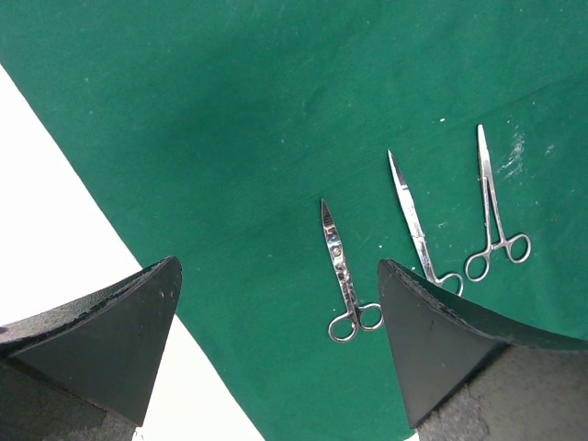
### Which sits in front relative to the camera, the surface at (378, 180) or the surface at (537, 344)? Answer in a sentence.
Looking at the surface at (378, 180) and the surface at (537, 344), what sits nearer the lens is the surface at (537, 344).

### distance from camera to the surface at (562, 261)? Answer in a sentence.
The surface at (562, 261) has a depth from the camera of 13.4 in.

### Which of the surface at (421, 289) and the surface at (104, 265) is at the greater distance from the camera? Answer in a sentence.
Given the surface at (421, 289) and the surface at (104, 265), the farther one from the lens is the surface at (104, 265).

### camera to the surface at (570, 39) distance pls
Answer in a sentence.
The range from the camera to the surface at (570, 39) is 10.5 in.

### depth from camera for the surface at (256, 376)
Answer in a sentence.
The surface at (256, 376) appears at a camera distance of 12.2 in.

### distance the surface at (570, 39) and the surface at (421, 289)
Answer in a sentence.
The surface at (421, 289) lies at a distance from the surface at (570, 39) of about 11.1 in.

